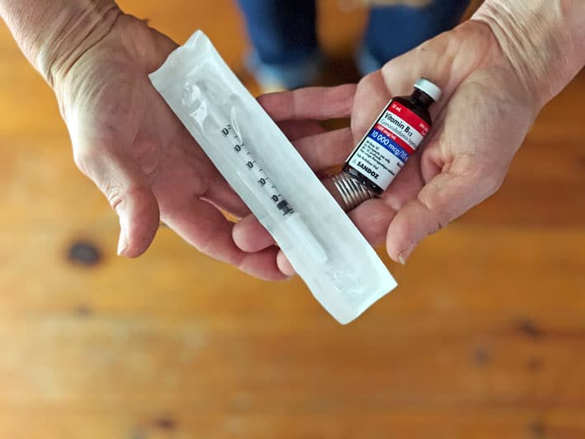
the plastic packaging - width (centimetres): 3.2
the glass vial @ (387, 145) width (real) (centimetres): 2.1
spatial distance the plastic packaging @ (273, 179) to the glass vial @ (387, 145) (centimetres): 5.6
real length of the plastic packaging (centimetres): 14.6
distance camera to the glass vial @ (387, 145) (centimetres): 38.2
